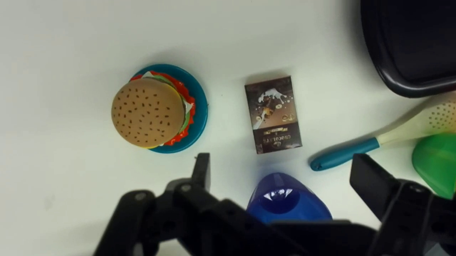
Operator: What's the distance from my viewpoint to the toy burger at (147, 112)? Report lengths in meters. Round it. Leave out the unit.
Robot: 0.23
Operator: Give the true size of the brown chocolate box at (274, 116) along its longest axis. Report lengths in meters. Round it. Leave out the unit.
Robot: 0.07
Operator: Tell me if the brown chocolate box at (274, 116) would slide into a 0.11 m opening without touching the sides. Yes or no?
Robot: yes
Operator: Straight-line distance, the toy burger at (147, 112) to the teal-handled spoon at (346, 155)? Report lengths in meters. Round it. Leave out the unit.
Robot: 0.21
